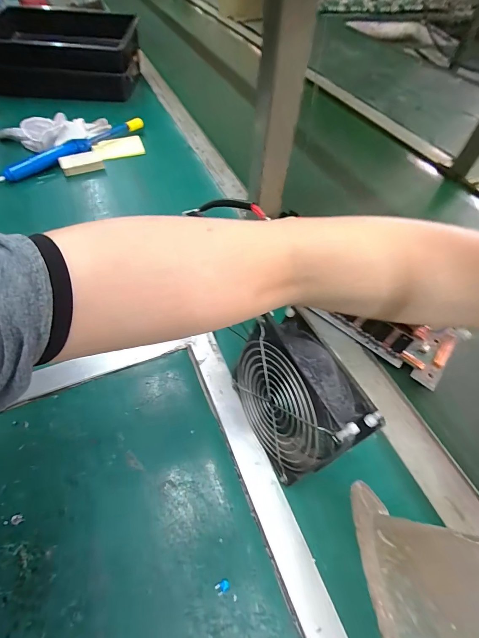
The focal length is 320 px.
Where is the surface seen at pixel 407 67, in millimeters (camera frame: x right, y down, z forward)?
(543, -823, 1055)

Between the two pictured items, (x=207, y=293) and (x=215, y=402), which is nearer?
(x=207, y=293)

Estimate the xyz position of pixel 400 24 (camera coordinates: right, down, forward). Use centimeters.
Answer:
(97.4, -180.3, 196.0)

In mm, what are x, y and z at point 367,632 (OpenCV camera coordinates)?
(98, 243, 264)

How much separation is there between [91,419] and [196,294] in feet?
0.771

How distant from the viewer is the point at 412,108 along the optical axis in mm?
859

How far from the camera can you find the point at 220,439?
33.1 cm

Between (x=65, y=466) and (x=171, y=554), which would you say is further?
(x=65, y=466)

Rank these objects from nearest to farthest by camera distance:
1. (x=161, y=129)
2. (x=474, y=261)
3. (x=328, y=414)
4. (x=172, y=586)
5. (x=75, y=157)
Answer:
(x=474, y=261), (x=328, y=414), (x=172, y=586), (x=75, y=157), (x=161, y=129)

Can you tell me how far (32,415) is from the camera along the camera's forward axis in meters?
0.330

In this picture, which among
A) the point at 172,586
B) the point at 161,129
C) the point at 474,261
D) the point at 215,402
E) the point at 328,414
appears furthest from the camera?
the point at 161,129

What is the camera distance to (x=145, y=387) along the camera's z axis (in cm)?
35.7

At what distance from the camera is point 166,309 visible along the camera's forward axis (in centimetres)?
18.4

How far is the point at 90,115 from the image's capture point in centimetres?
83.5

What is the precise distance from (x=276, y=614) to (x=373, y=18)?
8.972 ft

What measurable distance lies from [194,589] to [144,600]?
40mm

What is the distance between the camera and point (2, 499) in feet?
0.943

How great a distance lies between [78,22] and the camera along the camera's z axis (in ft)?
2.586

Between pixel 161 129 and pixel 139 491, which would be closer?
pixel 139 491

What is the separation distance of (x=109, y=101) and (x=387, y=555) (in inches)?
40.40

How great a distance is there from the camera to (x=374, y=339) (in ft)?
1.326

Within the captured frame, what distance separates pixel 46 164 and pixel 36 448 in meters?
0.539

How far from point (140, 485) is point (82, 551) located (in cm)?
6.6
